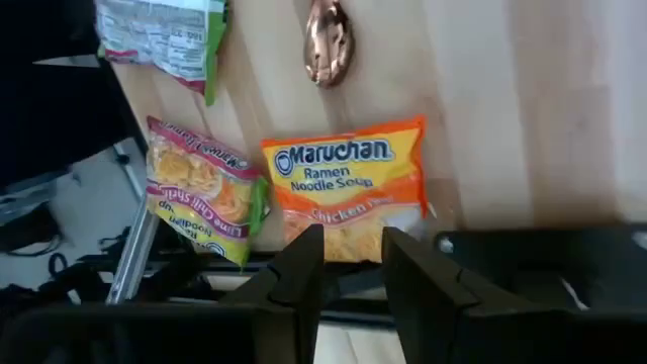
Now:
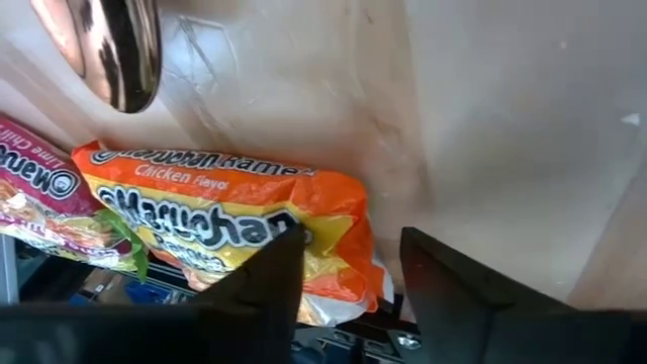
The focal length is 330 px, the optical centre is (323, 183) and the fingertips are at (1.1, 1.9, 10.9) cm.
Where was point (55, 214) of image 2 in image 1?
[234, 179]
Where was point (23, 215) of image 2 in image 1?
[206, 188]
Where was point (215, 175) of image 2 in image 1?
[348, 132]
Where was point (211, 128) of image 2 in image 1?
[345, 117]
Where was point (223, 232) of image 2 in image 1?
[352, 150]
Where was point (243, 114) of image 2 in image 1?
[364, 105]
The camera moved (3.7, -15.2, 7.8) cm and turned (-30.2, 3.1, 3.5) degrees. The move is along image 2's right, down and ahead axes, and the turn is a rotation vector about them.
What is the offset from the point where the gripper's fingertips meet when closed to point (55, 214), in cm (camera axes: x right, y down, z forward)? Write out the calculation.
Match in image 1: (234, 179)
Lens distortion: small
Without the rotation = (234, 179) rotated by (30.2, -3.1, -3.5) degrees = (192, -9)
Shift in y = -9 − 214 = -223 px
Pixels from centre = -9 − 183 = -192 px
Depth = (focal length × move down − pixels from centre × move ahead) / shift = (330 × (-15.2) − (-192) × 7.8) / (-223) = (-5016 − (-1497.6)) / (-223) = -3518.4 / (-223) = 15.8 cm
Right of the camera ≈ -13.1 cm
Down from the camera ≈ 1.5 cm
Offset = (right, down, depth) − fingertips = (-13.1, 1.5, 15.8) − (1.1, 1.9, 10.9) = (-14.2, -0.4, 4.9) cm
Between the fingers? no
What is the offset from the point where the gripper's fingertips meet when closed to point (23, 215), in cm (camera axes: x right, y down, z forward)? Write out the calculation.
Match in image 1: (206, 188)
Lens distortion: small
Without the rotation = (206, 188) rotated by (30.2, -3.1, -3.5) degrees = (161, 5)
Shift in y = 5 − 215 = -210 px
Pixels from centre = 5 − 183 = -178 px
Depth = (focal length × move down − pixels from centre × move ahead) / shift = (330 × (-15.2) − (-178) × 7.8) / (-210) = (-5016 − (-1388.4)) / (-210) = -3627.6 / (-210) = 17.3 cm
Right of the camera ≈ -16.0 cm
Down from the camera ≈ 1.7 cm
Offset = (right, down, depth) − fingertips = (-16.0, 1.7, 17.3) − (1.1, 1.9, 10.9) = (-17.1, -0.2, 6.4) cm
Between the fingers? no
